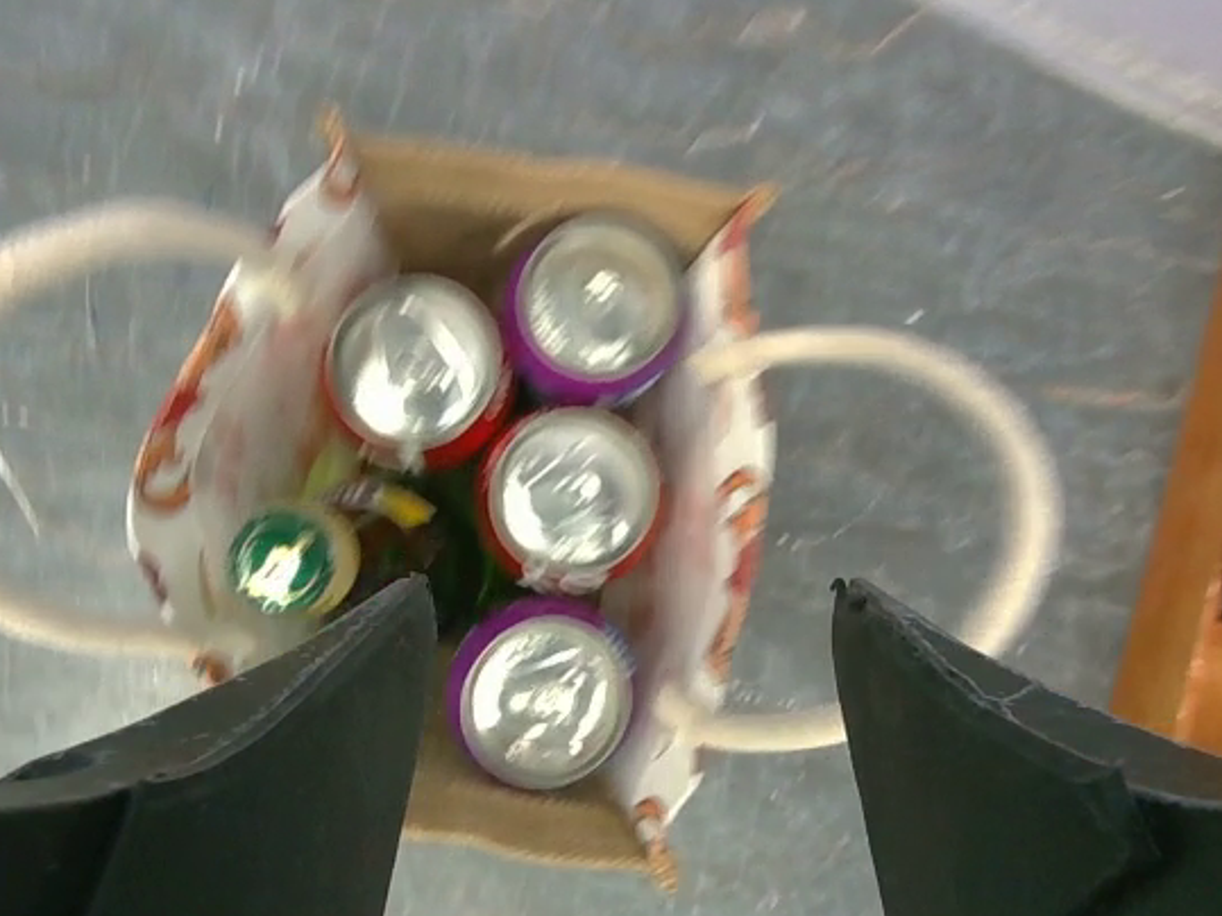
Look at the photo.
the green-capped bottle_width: 2.9 centimetres
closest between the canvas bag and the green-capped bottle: The green-capped bottle
